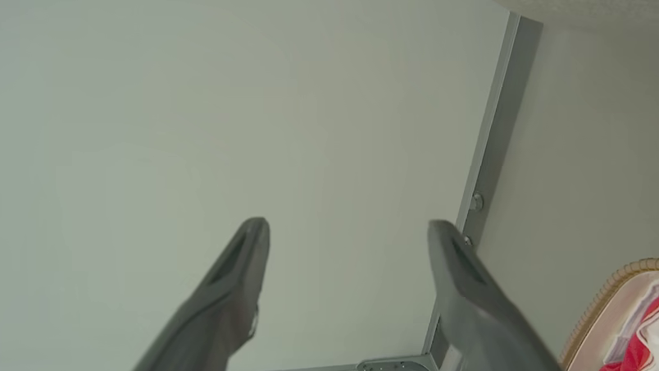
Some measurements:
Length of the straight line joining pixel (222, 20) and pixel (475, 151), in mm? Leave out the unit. 478
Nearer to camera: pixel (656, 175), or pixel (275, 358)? pixel (656, 175)
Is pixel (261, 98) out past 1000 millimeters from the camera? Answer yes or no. no
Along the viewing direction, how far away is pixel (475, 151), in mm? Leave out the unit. 730
